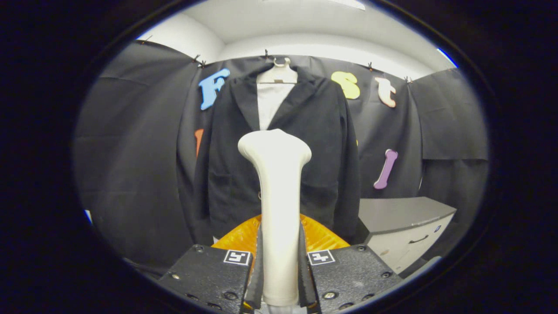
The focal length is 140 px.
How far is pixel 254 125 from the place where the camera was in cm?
33.1

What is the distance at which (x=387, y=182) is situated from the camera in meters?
0.753

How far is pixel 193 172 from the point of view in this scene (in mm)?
776

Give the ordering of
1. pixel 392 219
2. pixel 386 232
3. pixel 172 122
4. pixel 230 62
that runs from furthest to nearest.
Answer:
pixel 230 62 > pixel 172 122 > pixel 392 219 > pixel 386 232

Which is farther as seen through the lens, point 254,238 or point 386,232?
point 386,232

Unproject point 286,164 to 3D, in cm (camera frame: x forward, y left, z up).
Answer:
(13.3, -0.3, -0.5)

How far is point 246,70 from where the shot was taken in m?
0.785

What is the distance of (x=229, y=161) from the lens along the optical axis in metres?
0.342

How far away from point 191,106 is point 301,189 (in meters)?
0.961

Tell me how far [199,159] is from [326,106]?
40.1 cm

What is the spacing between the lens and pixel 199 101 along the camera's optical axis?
2.560 ft

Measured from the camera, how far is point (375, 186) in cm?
76.1

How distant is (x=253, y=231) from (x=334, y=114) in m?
0.363

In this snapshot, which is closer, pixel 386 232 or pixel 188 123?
pixel 386 232

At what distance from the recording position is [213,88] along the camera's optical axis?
2.517ft

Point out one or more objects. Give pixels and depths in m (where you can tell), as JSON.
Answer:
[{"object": "dark jacket", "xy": [322, 144], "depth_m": 0.339}, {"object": "hanger", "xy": [277, 75]}, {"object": "white garment steamer", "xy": [277, 182], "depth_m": 0.123}, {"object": "grey cabinet", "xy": [405, 227]}]

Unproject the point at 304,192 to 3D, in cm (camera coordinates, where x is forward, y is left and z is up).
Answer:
(32.4, -5.1, -9.2)
